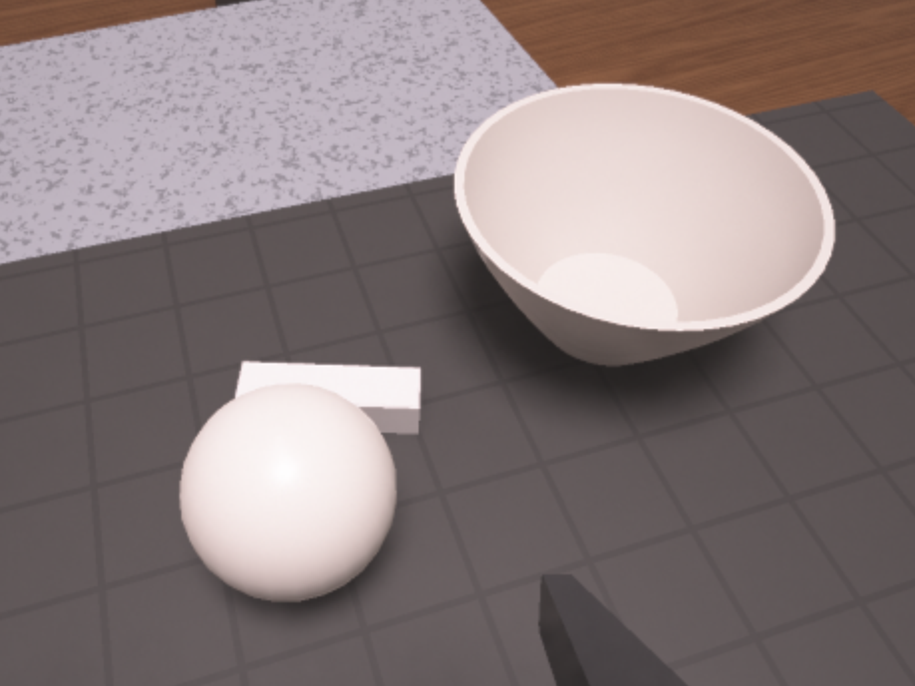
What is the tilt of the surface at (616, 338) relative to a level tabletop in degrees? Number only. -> 64
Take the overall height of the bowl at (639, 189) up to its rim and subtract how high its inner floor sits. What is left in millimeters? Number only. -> 61
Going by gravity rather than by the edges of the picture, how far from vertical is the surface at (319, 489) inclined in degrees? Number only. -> 54
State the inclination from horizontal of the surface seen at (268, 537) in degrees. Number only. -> 51
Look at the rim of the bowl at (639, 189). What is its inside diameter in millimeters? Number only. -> 127
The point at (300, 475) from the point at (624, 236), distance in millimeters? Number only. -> 200
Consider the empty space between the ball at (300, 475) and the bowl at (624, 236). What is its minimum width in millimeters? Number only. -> 65
